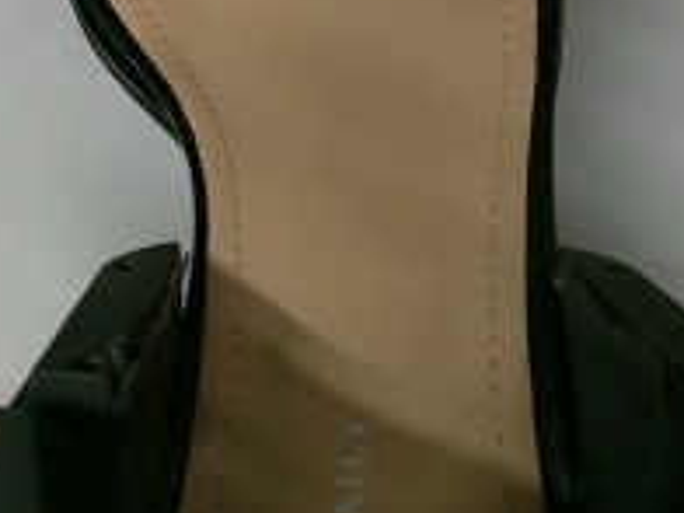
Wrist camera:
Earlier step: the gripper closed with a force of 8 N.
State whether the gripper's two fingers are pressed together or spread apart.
Spread apart
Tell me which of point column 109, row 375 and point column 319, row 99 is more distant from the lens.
point column 319, row 99
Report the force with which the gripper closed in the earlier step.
8 N
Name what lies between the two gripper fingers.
A shoe with a tan insole
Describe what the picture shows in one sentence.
A close-up of a tan insole with stitched edges and a dark rim, likely part of a shoe or sandal, sits between two dark gripper fingers against a pale grey background.
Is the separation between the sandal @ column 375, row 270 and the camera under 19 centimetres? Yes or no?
yes
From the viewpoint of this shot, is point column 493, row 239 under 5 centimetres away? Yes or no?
no
